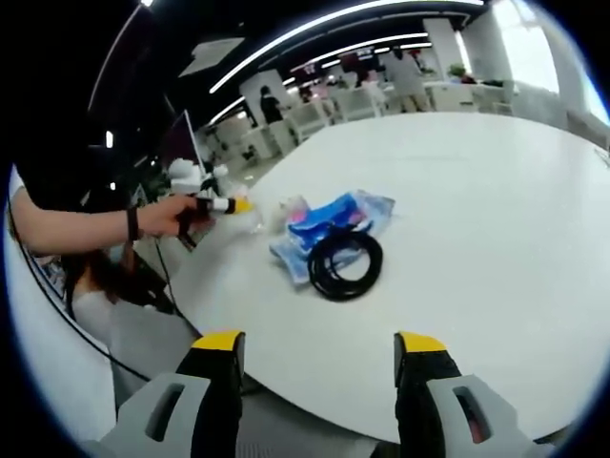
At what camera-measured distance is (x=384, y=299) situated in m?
0.236

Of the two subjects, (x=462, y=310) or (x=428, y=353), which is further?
(x=462, y=310)

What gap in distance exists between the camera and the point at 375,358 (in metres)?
0.186

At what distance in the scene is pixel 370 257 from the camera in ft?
0.921

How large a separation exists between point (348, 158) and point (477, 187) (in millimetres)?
400

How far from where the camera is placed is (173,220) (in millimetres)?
315

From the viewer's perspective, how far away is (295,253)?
1.110 ft

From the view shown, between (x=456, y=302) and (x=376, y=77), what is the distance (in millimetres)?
3297

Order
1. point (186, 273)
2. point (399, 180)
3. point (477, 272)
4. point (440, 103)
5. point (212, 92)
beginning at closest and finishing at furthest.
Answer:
point (477, 272) → point (399, 180) → point (186, 273) → point (440, 103) → point (212, 92)

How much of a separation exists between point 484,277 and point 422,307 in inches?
3.85

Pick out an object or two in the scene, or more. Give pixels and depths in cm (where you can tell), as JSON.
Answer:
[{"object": "blue packet", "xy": [334, 214], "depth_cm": 35.4}, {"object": "black cable", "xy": [345, 260]}, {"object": "white table", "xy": [495, 210]}]

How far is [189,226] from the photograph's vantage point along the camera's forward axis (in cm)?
35.6

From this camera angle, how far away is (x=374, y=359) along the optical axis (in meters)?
0.185

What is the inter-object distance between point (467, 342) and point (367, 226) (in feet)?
0.750

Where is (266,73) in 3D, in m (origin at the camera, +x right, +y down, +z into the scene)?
(-0.989, -3.427, 3.151)

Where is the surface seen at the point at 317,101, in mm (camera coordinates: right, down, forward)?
(63, -1911, 2402)

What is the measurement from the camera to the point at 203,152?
4.092m

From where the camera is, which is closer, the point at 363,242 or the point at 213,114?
the point at 363,242
